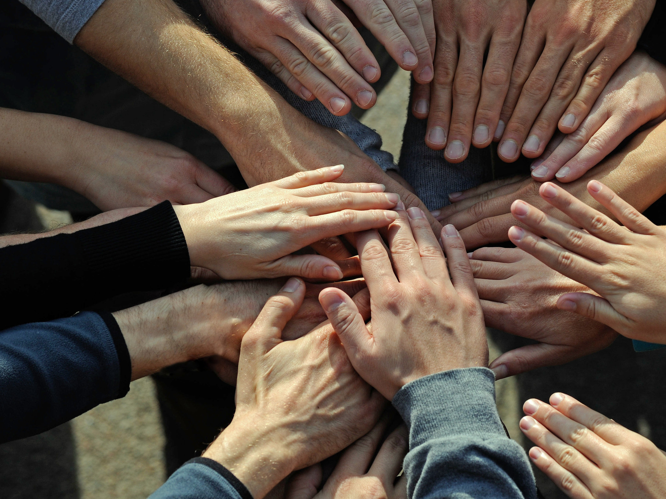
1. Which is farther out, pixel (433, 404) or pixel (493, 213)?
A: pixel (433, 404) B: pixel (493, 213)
B
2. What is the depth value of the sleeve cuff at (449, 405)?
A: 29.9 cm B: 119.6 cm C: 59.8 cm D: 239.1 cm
C
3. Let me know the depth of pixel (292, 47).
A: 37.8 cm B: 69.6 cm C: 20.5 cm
B
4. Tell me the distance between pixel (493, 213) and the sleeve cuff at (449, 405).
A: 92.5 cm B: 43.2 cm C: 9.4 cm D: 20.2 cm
D
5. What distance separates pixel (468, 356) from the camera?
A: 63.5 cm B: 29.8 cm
A
